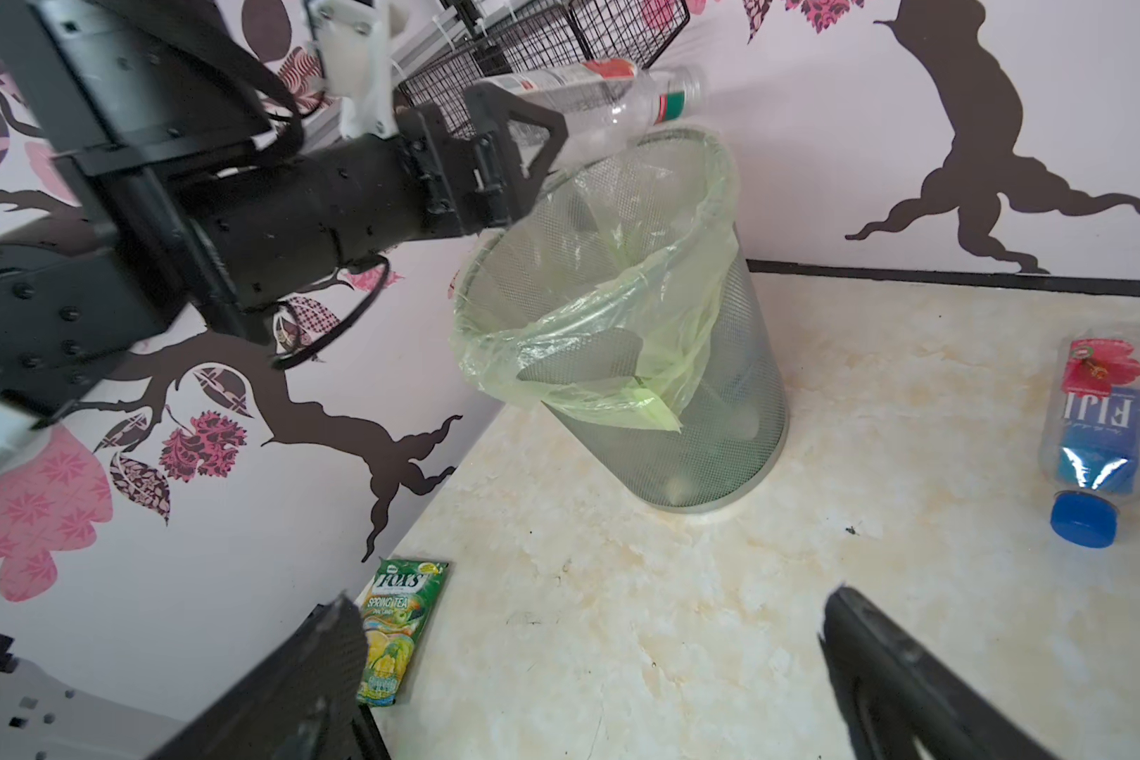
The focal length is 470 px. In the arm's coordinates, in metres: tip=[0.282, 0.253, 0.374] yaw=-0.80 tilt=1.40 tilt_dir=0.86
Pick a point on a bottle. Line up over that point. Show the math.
Bottle: pixel (1097, 454)
Spot straight below the gripper: below the image
Error right in the image ≈ 0.236 m
Error up in the image ≈ 0.167 m
Image right, in the arm's axes = (cos(yaw), sin(yaw)) = (cos(-0.80), sin(-0.80)) = (0.697, -0.717)
Image up, in the arm's axes = (-sin(yaw), cos(yaw)) = (0.717, 0.697)
Move = error right · image right + error up · image up = 0.236 · (0.697, -0.717) + 0.167 · (0.717, 0.697) = (0.284, -0.053) m
New position = tip + move = (0.282, 0.253) + (0.284, -0.053) = (0.566, 0.200) m
Distance to move = √(0.284² + (-0.053)²) = 0.289 m
Lined up to begin with (within 0.02 m)? 0.289 ≥ 0.02, so no
